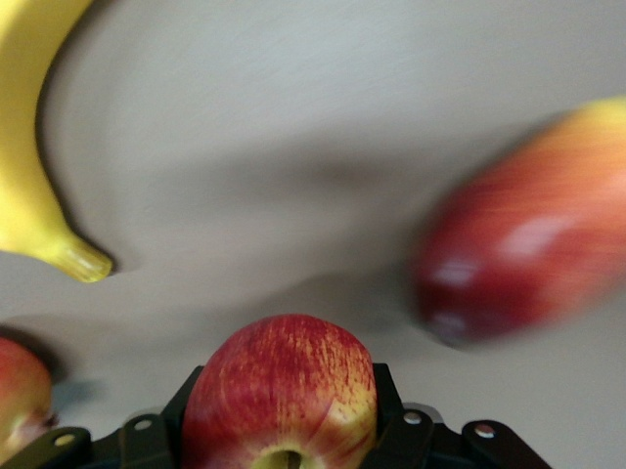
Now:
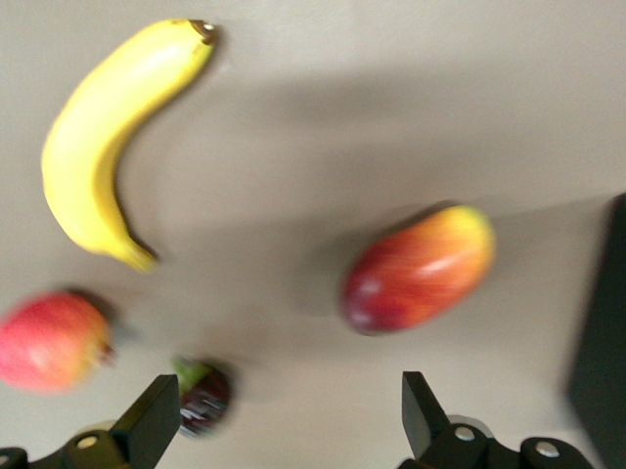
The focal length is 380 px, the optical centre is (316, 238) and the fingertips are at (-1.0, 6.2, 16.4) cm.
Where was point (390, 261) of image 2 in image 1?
[503, 200]
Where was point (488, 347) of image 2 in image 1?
out of view
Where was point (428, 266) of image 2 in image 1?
[581, 195]
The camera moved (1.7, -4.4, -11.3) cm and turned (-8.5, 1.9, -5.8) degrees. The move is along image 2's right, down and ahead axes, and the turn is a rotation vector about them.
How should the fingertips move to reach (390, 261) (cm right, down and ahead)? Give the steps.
In image 1: (503, 200)
Lens distortion: small
Without the rotation = (503, 200) rotated by (8.5, -1.9, 5.8) degrees = (497, 162)
Parallax in x = 497 - 390 = 107 px
Pixels from centre = 497 - 316 = 181 px
Depth = (focal length * move right - pixels from centre * move ahead) / parallax = (380 * 1.7 - 181 * (-11.3)) / 107 = (646 - (-2045.3)) / 107 = 2691.3 / 107 = 25.2 cm
Right of the camera = (x - centre x) * depth / focal length = (390 - 316) * 25.2 / 380 = 4.9 cm
Down from the camera = (y - centre y) * depth / focal length = (261 - 238) * 25.2 / 380 = 1.5 cm
Offset = (right, down, depth) - fingertips = (4.9, 1.5, 25.2) - (-1.0, 6.2, 16.4) = (5.9, -4.7, 8.8) cm
Between the fingers? no
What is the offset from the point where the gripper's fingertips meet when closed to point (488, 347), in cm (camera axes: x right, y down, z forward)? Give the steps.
In image 1: out of view, so can't triangulate
Depth ~ 33.8 cm
Right of the camera ~ 15.5 cm
Down from the camera ~ 9.8 cm
Offset = (right, down, depth) - fingertips = (15.5, 9.8, 33.8) - (-1.0, 6.2, 16.4) = (16.5, 3.6, 17.4) cm
Between the fingers? no
